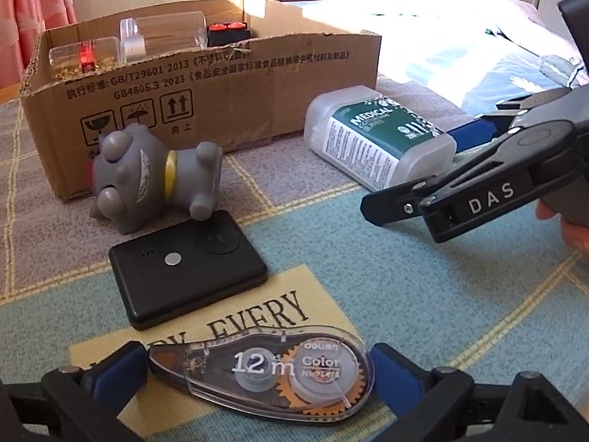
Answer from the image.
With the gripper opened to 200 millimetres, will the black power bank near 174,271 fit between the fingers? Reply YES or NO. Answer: YES
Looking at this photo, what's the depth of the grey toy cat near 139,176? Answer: ~181 millimetres
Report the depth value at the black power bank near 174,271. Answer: ~181 millimetres
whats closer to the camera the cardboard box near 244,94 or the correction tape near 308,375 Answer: The correction tape
